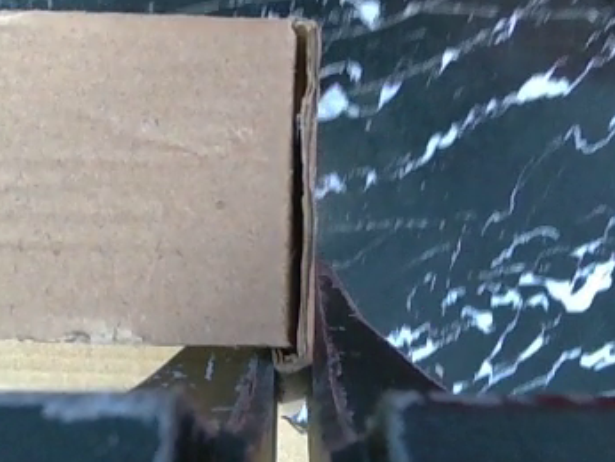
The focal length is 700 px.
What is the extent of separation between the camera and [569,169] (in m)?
0.374

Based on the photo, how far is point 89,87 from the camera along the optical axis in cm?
9.9

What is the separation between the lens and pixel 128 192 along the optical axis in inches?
3.73

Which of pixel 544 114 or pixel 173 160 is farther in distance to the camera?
pixel 544 114

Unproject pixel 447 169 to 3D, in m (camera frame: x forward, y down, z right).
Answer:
(0.365, -0.033, 0.073)

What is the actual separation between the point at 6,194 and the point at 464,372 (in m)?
0.364

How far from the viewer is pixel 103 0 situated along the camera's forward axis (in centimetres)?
30.9

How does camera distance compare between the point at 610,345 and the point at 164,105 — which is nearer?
the point at 164,105

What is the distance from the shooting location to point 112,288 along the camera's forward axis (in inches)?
3.61

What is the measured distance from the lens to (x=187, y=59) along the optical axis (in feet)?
0.329

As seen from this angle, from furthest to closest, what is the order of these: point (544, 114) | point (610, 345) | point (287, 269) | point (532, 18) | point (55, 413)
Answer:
point (610, 345)
point (544, 114)
point (532, 18)
point (287, 269)
point (55, 413)

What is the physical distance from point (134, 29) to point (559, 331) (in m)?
0.372

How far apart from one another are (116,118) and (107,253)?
1.9 centimetres

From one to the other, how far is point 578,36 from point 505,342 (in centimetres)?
17.9

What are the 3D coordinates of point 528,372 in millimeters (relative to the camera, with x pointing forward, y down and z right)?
(426, 85, 133)

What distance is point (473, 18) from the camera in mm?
334

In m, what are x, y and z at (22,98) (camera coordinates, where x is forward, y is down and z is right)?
(0.098, -0.019, -0.041)

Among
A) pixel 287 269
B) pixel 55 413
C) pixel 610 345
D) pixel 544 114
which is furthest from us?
pixel 610 345

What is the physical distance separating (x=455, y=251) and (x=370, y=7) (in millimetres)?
142

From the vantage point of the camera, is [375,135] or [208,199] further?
[375,135]

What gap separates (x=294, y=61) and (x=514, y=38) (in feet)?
0.887

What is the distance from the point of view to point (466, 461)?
0.036 m

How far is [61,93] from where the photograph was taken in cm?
9.8
